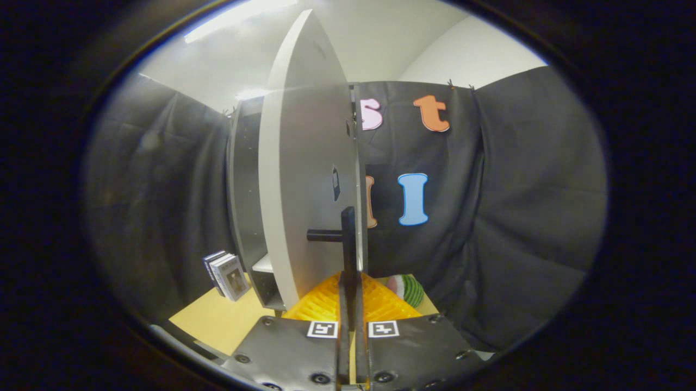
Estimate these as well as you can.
range to the surface at 290,288: 9.8 cm
camera range to the surface at 386,316: 7.5 cm
front-most of the surface at 231,291, the surface at 392,100: the surface at 231,291
larger camera distance the surface at 402,113 or the surface at 275,259: the surface at 402,113
